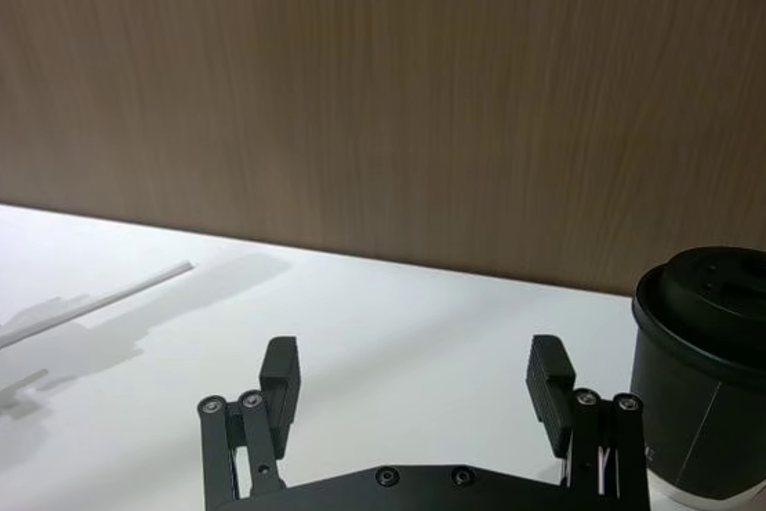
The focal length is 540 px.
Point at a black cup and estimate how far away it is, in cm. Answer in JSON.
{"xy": [725, 377], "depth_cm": 20.3}
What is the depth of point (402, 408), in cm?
32.9
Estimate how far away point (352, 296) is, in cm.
42.9
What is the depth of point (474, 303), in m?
0.417
